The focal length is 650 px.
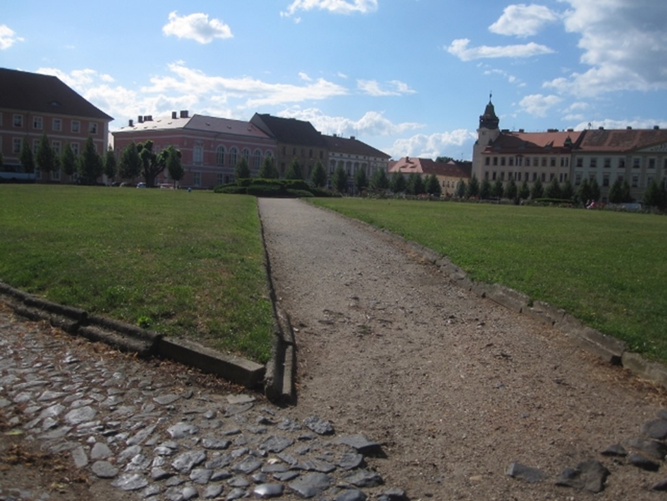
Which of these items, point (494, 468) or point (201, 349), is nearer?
point (494, 468)

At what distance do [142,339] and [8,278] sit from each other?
12.8ft

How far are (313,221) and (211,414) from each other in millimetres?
19967

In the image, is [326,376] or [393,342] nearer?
[326,376]

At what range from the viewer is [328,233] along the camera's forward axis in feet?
65.7

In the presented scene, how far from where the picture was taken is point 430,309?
32.6ft

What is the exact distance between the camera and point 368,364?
7098mm

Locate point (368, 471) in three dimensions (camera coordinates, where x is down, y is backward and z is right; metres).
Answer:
(1.58, -4.64, 0.25)

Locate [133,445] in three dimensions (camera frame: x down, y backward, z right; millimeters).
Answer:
(1473, -4879, -1507)

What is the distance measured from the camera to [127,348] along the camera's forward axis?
22.8 ft

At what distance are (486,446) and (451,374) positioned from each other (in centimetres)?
173

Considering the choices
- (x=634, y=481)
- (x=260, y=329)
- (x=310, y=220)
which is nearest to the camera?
(x=634, y=481)

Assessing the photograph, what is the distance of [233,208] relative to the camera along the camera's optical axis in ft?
99.3

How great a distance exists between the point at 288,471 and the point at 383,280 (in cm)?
764

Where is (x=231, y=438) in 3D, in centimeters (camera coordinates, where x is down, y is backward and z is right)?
(147, -505, -80)

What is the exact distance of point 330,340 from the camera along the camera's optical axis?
8.01 metres

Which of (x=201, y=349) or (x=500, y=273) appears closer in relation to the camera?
(x=201, y=349)

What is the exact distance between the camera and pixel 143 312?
7.68 metres

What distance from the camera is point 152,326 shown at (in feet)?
23.7

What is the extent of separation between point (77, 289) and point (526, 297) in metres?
6.44

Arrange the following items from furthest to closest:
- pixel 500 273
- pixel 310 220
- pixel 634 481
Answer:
pixel 310 220
pixel 500 273
pixel 634 481

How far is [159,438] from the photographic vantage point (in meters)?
5.01

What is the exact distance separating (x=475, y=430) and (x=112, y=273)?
6.19m
